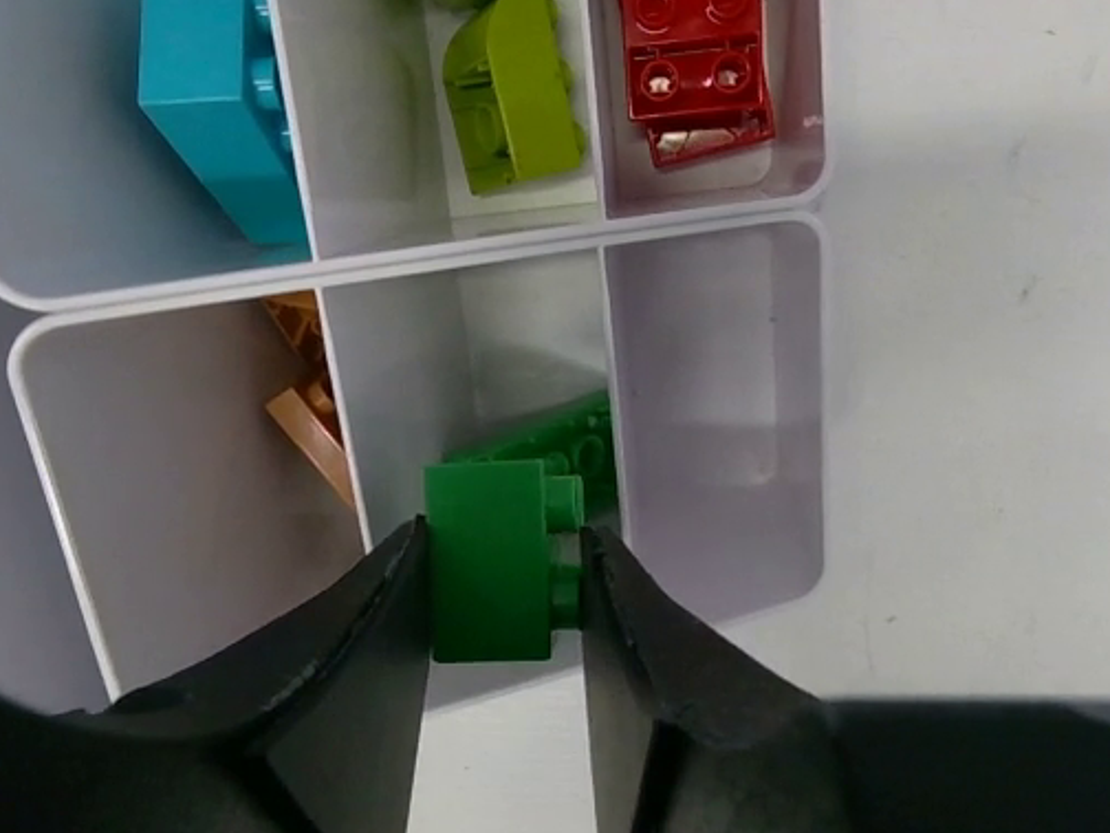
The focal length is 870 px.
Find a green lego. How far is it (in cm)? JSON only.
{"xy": [507, 78], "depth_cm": 21.0}
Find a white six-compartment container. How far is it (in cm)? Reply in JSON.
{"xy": [668, 289], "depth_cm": 25.9}
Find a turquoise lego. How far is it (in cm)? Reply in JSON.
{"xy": [208, 78], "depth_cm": 15.6}
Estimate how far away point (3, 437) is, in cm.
30.1
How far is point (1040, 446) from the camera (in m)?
0.27
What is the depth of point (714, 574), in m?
0.23
